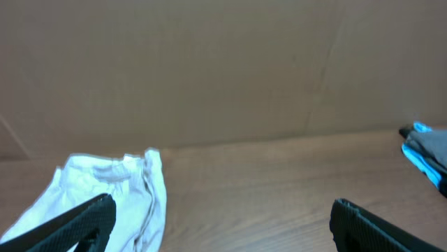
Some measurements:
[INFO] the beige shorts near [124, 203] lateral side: left
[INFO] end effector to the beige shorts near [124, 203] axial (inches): 11
